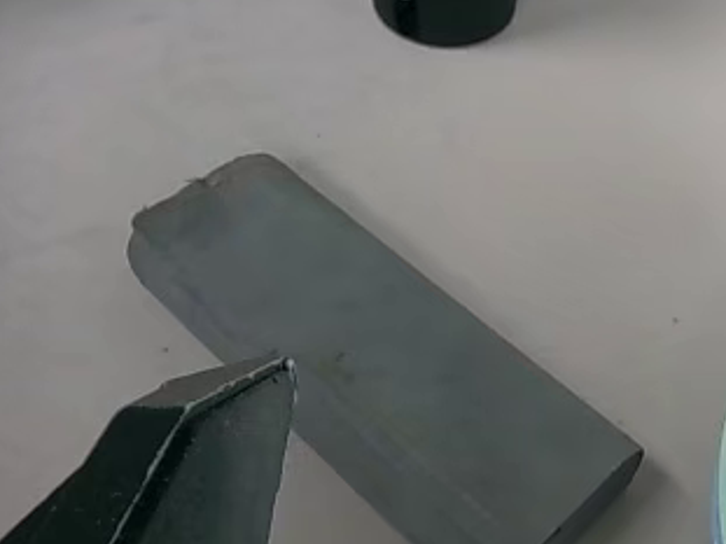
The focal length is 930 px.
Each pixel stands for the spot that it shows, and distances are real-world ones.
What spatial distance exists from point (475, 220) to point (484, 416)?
0.086 m

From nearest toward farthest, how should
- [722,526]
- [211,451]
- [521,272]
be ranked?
1. [211,451]
2. [722,526]
3. [521,272]

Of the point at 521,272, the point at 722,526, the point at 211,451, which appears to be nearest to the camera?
the point at 211,451

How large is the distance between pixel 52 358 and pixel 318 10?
16.9 cm

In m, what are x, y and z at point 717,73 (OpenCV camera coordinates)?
(0.135, -0.076, 0.334)

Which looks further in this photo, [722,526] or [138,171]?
[138,171]

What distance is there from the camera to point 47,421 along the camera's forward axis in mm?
249

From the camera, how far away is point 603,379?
25.1cm

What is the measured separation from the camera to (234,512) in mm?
90

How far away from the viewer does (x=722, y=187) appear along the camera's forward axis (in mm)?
298

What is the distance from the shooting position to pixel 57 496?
0.248 ft

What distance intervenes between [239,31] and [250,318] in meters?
0.144

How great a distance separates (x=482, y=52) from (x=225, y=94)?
0.313 feet

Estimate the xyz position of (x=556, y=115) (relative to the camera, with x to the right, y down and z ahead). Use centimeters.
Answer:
(6.9, -5.6, 32.1)

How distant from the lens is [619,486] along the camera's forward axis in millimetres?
222

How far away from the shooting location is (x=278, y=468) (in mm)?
106

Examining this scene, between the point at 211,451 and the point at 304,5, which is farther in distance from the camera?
the point at 304,5

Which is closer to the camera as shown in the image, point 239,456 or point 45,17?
point 239,456

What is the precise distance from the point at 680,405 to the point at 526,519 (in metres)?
0.068

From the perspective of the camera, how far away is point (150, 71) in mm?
335

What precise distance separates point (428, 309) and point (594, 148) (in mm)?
106

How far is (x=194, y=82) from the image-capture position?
33.1cm

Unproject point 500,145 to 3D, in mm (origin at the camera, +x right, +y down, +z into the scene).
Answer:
(48, -43, 312)
